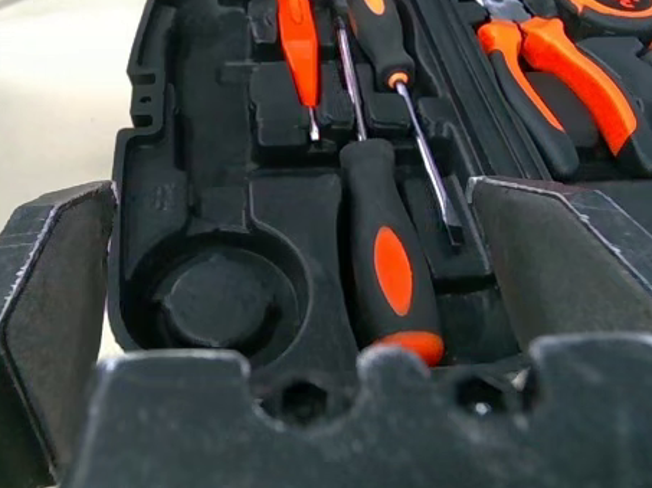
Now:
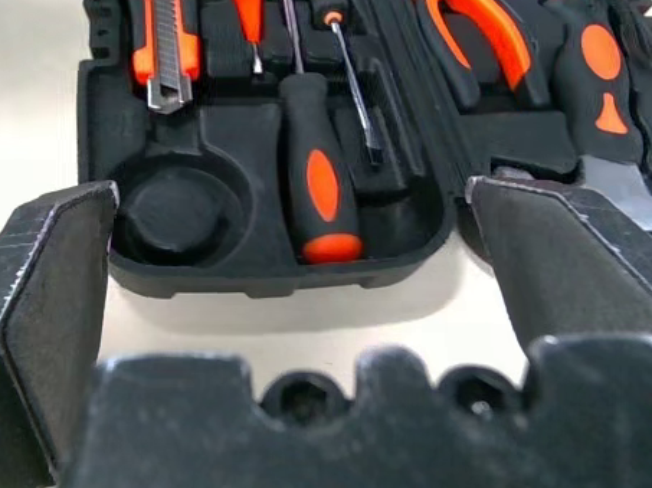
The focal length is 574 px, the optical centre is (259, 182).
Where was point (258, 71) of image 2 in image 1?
[315, 138]
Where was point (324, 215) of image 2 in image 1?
[396, 306]
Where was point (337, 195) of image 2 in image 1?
[411, 281]
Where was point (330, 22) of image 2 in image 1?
[395, 83]
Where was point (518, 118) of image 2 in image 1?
[629, 187]
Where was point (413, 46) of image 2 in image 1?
[493, 107]
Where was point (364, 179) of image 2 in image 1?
[443, 262]
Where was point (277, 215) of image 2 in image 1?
[338, 306]
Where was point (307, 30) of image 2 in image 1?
[369, 94]
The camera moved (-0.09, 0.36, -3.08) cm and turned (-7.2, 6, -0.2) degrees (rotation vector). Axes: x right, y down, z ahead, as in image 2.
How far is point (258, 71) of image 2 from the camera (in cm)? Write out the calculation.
Match in image 1: (315, 138)
Lens distortion: small
Corrected for the turn = (315, 138) rotated by (7.2, -6, 0.2) degrees = (255, 65)
Parallax in y = 65 − 71 = -6 px, too small to triangulate
Depth by eye ≈ 26.3 cm
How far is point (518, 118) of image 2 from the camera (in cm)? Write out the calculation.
Match in image 1: (629, 187)
Lens distortion: small
Corrected for the turn = (629, 187) rotated by (7.2, -6, 0.2) degrees = (551, 117)
Parallax in x = 551 − 518 = 33 px
Pixels from centre = 551 − 259 = 292 px
Depth = (focal length × move right − pixels from centre × move ahead) / parallax = (574 × (-0.09) − 292 × (-3.08)) / 33 = (-51.66 − (-899.36)) / 33 = 847.7 / 33 = 25.7 cm
